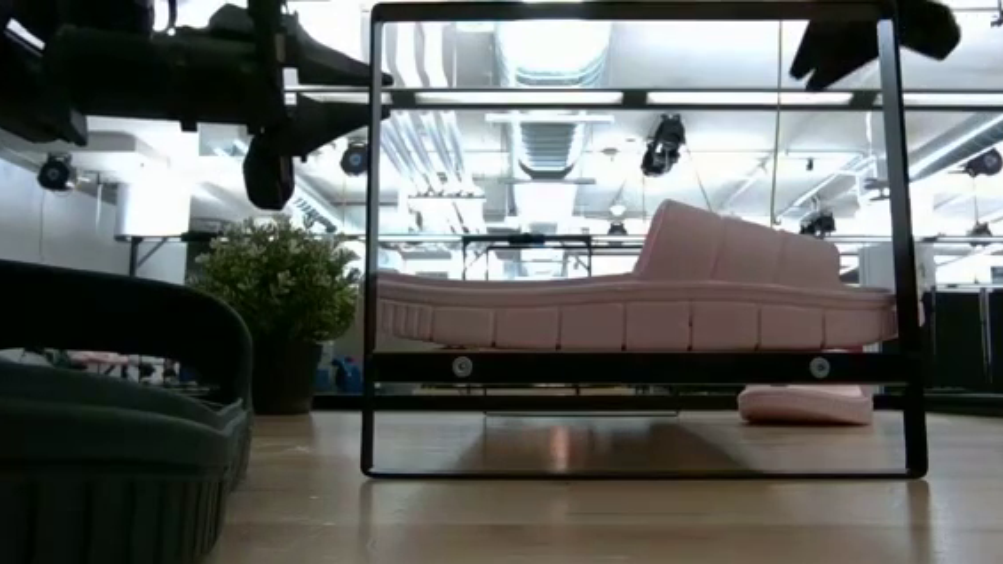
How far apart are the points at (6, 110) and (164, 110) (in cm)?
9.1
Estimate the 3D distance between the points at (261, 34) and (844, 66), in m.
0.43
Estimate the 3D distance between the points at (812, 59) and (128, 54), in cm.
46.9
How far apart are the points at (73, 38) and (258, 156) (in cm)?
12.6
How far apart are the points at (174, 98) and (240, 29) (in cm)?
7.2
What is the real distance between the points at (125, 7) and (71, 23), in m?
0.04
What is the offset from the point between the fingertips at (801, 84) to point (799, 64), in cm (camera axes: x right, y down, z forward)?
-0.8, -0.9, -1.6
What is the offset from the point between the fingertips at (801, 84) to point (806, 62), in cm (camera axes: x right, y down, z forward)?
-0.5, -0.8, -2.1
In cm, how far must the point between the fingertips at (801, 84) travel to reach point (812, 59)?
2.6
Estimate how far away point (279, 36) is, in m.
0.39
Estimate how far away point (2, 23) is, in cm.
35.1
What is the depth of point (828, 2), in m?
0.42
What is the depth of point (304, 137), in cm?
43.1
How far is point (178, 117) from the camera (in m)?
0.39
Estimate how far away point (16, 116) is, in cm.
37.7
